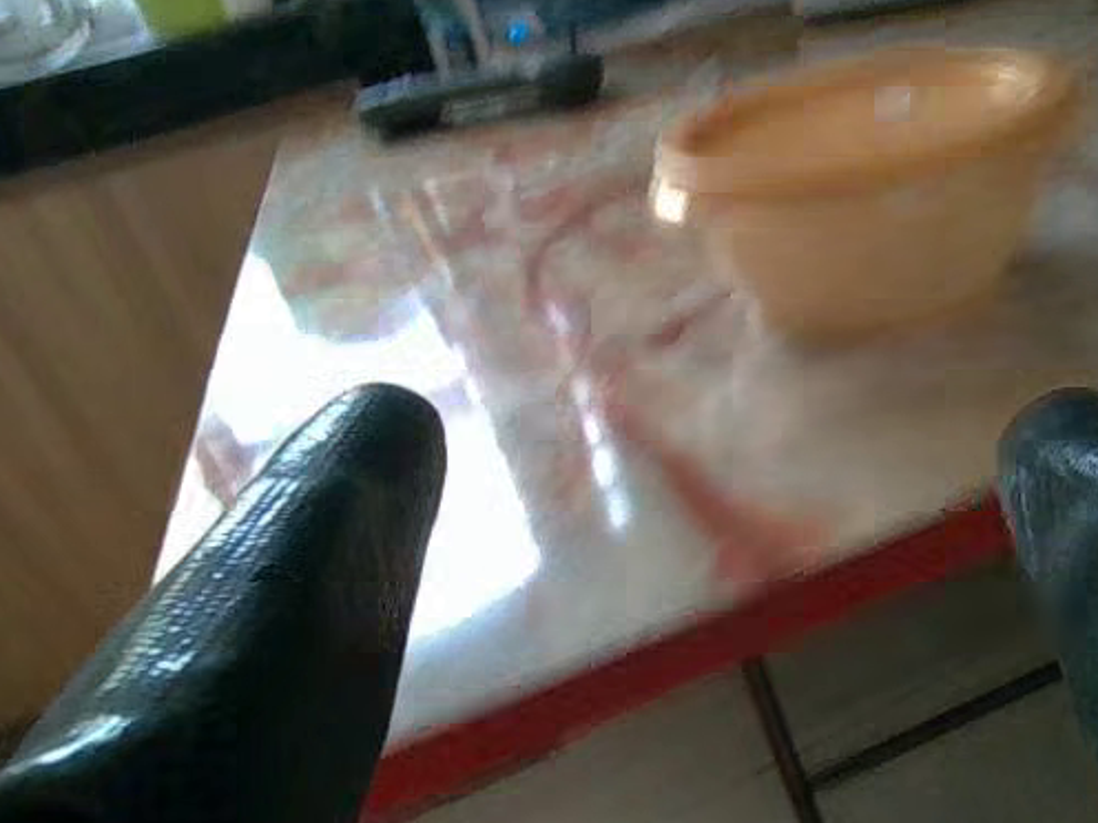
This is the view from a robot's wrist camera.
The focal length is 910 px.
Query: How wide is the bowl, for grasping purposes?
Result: About 11 cm.
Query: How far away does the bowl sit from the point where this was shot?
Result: About 24 cm.
